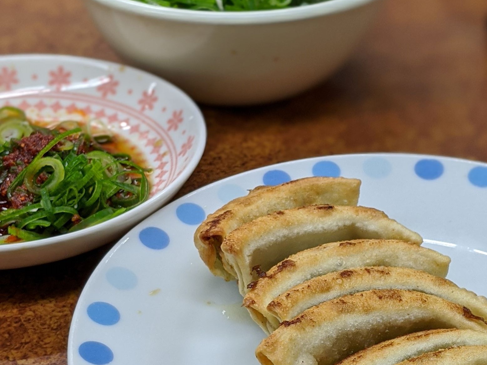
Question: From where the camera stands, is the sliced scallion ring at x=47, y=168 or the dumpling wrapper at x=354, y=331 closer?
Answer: The dumpling wrapper

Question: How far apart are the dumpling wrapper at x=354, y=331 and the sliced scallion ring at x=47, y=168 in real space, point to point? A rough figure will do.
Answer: 0.16m

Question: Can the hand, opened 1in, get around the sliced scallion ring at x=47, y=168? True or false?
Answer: True

